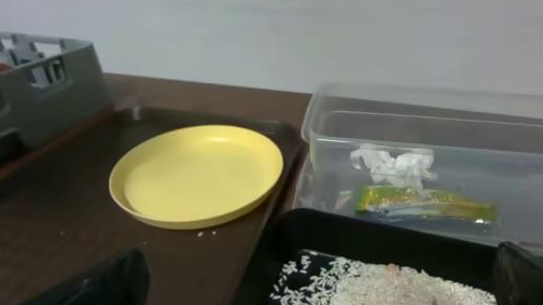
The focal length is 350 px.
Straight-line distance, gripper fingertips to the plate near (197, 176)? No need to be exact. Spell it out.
Three hundred thirty-two millimetres.

